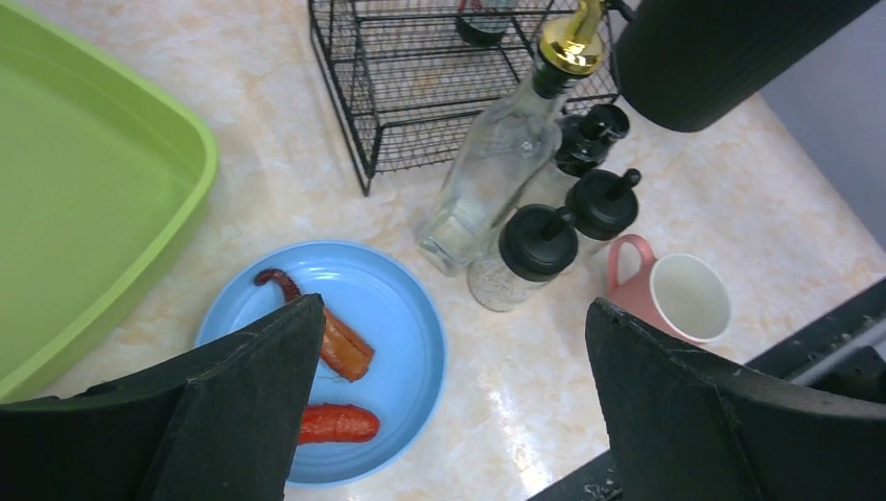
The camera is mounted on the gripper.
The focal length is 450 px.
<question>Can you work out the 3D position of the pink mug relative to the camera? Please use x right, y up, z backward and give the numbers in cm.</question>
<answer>(22.0, -4.5, -43.9)</answer>
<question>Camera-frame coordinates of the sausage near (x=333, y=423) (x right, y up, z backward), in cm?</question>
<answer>(-8.9, -13.2, -34.4)</answer>
